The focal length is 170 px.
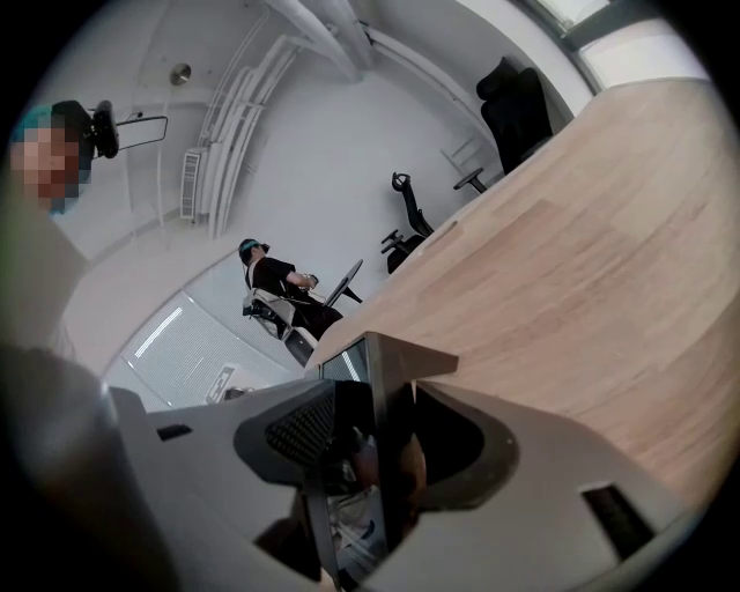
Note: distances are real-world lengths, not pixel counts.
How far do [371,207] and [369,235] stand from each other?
1.134 feet

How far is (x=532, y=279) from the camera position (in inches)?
5.61

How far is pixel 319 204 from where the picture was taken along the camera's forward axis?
2033 millimetres

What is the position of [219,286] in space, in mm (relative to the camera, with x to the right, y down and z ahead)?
(-2114, -134, 1955)

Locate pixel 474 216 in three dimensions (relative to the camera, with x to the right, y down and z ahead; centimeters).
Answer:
(21.9, -17.0, 32.5)

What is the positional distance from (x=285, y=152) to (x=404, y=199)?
1.644 m

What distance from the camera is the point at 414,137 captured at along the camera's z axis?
4.673 ft

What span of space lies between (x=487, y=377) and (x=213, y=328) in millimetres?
2592

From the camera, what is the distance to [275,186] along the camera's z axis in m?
1.984

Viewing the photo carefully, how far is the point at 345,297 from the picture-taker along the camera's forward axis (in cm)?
271.9

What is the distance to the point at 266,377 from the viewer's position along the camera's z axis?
1820 millimetres

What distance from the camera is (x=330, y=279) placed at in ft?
8.635

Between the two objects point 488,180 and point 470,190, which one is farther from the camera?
point 470,190

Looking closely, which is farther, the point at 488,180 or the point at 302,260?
the point at 302,260

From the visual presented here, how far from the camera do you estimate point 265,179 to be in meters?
1.943

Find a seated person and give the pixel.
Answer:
(279, 283)

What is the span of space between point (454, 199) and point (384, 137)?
1.031 metres

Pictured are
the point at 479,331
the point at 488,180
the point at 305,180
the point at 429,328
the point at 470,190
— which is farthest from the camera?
the point at 305,180
